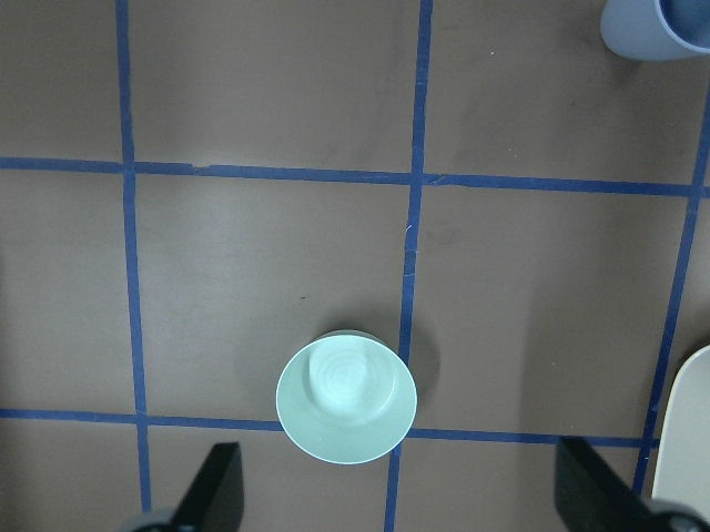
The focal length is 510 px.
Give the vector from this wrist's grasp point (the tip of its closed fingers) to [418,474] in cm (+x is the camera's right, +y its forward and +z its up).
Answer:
(4.5, 34.0, -14.7)

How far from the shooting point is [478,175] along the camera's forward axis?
434 mm

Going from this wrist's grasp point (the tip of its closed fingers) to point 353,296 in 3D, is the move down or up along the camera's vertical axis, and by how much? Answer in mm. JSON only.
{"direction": "up", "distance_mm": 30}

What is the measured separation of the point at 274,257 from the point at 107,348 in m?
0.182

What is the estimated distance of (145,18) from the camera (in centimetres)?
41.0

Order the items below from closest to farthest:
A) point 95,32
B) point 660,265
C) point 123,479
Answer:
1. point 95,32
2. point 660,265
3. point 123,479

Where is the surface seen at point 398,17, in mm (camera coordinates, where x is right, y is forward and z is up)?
(29, 406, 195)

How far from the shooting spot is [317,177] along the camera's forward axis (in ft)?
1.430

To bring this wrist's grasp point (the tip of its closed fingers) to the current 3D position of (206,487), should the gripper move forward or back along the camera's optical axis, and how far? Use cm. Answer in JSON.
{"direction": "back", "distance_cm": 4.0}

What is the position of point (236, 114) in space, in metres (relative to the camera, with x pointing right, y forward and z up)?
(-0.104, 0.425, 0.123)

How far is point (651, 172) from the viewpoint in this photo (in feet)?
1.414

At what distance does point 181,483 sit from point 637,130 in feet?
1.740

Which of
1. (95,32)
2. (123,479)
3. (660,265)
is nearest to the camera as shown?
(95,32)

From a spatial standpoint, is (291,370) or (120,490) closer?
(291,370)

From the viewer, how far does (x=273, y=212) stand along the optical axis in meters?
0.444

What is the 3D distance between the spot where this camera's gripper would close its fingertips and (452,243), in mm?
306

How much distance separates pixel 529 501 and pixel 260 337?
1.018ft

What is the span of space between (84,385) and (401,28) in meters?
0.428

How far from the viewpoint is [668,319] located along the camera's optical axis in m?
0.460

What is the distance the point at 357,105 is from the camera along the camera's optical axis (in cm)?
42.3

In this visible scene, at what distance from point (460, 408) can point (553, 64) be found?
0.312 m

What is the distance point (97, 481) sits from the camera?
1.667 ft

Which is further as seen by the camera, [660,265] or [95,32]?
[660,265]

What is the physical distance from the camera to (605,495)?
115mm

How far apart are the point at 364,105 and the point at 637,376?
0.348 metres

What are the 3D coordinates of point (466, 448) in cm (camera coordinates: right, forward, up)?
(10.1, 49.3, -17.9)
